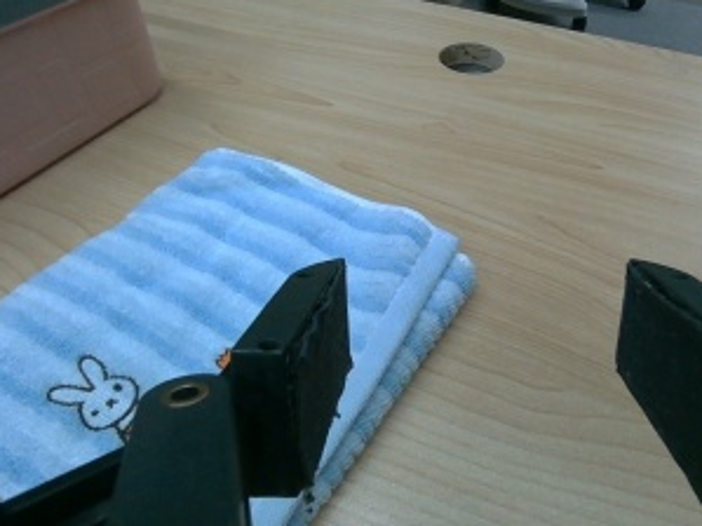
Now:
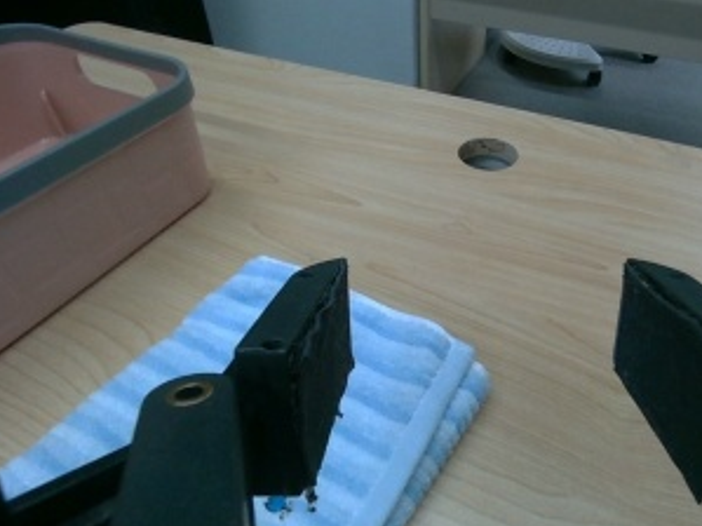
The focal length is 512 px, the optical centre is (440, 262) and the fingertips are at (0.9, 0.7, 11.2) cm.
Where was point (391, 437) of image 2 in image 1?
[365, 328]
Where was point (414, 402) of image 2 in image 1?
[391, 291]
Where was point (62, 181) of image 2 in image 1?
out of view
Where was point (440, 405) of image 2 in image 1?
[420, 294]
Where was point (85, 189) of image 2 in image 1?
[3, 60]
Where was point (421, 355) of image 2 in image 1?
[399, 242]
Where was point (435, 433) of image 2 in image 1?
[415, 323]
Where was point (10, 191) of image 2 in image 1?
out of view
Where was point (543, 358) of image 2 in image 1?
[533, 254]
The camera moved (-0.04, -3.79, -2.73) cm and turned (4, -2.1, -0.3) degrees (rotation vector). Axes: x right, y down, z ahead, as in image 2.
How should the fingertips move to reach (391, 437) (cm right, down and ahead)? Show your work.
Same point in image 1: (365, 328)
Lens distortion: small
Corrected for the turn = (365, 328) rotated by (-4, 2.1, 0.3) degrees = (383, 364)
Parallax in y = 364 - 437 = -73 px
Pixels from centre = 364 - 262 = 102 px
Depth = (focal length · move down - pixels from centre · move ahead) / parallax = (512 · (-3.79) - 102 · (-2.73)) / (-73) = (-1940.48 - (-278.46)) / (-73) = -1662.02 / (-73) = 22.8 cm
Right of the camera = (x - centre x) · depth / focal length = (391 - 440) · 22.8 / 512 = -2.2 cm
Down from the camera = (y - centre y) · depth / focal length = (437 - 262) · 22.8 / 512 = 7.8 cm
Offset = (right, down, depth) - fingertips = (-2.2, 7.8, 22.8) - (0.9, 0.7, 11.2) = (-3.1, 7.1, 11.6) cm
Would closing now pinch that exact spot? no
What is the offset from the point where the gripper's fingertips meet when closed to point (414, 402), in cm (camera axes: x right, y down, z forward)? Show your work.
Same point in image 1: (391, 291)
Lens distortion: small
Corrected for the turn = (391, 291) rotated by (-4, 2.1, 0.3) degrees = (409, 327)
Parallax in y = 327 - 402 = -75 px
Pixels from centre = 327 - 262 = 65 px
Depth = (focal length · move down - pixels from centre · move ahead) / parallax = (512 · (-3.79) - 65 · (-2.73)) / (-75) = (-1940.48 - (-177.45)) / (-75) = -1763.03 / (-75) = 23.5 cm
Right of the camera = (x - centre x) · depth / focal length = (414 - 440) · 23.5 / 512 = -1.2 cm
Down from the camera = (y - centre y) · depth / focal length = (402 - 262) · 23.5 / 512 = 6.4 cm
Offset = (right, down, depth) - fingertips = (-1.2, 6.4, 23.5) - (0.9, 0.7, 11.2) = (-2.1, 5.7, 12.3) cm
Would closing now pinch that exact spot? no
